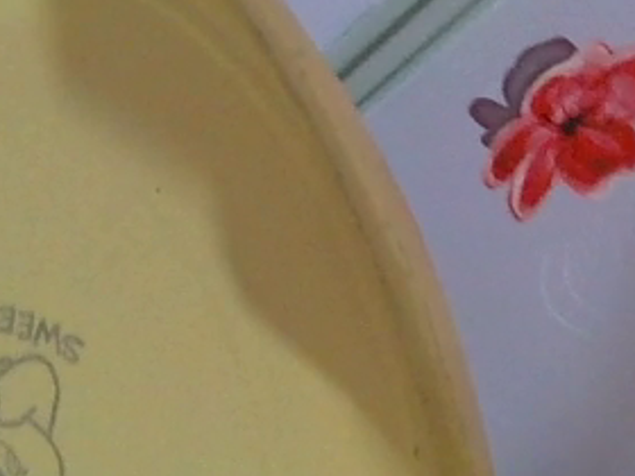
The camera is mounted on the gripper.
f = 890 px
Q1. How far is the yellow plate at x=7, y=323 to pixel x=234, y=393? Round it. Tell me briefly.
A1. My estimate is 5 cm.

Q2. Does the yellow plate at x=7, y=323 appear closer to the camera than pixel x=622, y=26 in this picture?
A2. yes

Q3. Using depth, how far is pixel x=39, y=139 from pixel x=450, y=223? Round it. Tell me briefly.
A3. Around 37 cm.

